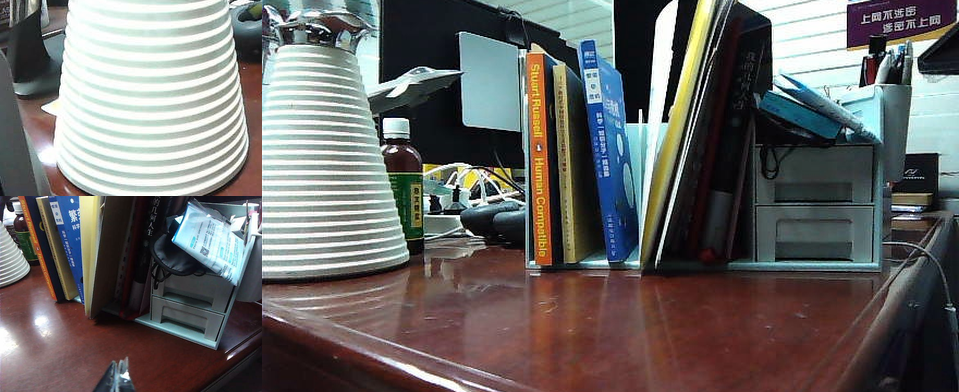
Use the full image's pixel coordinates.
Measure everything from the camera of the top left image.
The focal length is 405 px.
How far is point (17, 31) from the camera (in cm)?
35.8
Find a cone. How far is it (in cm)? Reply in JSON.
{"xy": [154, 49], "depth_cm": 26.1}
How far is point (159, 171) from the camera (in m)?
0.289
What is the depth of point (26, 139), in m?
0.178
